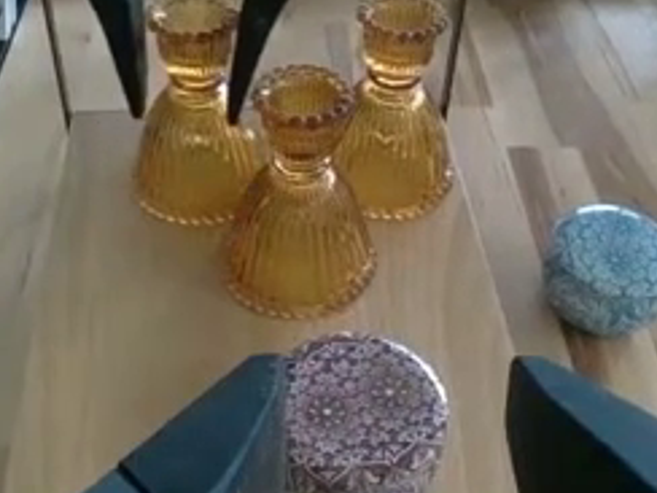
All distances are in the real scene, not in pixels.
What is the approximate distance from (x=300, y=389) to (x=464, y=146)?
0.910 ft

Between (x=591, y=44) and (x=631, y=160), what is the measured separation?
12.8 centimetres

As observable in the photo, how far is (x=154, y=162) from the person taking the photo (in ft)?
1.326

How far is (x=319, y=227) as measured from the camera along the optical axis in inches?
14.26

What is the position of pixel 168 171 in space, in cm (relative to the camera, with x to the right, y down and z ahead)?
(-7.3, -3.5, 40.0)

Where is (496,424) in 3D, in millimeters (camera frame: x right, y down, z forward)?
(65, 69, 337)

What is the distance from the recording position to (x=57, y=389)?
0.339m

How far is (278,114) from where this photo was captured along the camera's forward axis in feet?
1.074

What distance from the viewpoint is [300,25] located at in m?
0.621

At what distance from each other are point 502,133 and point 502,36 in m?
0.116

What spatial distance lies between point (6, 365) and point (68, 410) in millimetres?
83

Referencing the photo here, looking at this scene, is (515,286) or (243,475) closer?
(243,475)

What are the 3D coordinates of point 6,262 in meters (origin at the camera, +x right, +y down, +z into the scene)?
(-0.165, 0.008, 0.446)

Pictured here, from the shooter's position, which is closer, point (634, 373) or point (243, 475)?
point (243, 475)

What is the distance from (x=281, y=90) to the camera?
1.116 ft

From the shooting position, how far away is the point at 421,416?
291mm

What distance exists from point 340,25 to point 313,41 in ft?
0.096

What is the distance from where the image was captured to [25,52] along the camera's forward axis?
22.99 inches

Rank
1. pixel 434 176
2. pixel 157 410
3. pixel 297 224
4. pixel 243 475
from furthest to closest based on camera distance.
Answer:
1. pixel 434 176
2. pixel 297 224
3. pixel 157 410
4. pixel 243 475

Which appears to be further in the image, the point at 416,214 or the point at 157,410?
the point at 416,214

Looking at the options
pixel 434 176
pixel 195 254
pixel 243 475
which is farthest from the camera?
pixel 434 176

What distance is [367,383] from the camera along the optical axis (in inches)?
11.77

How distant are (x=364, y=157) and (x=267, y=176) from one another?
0.066m
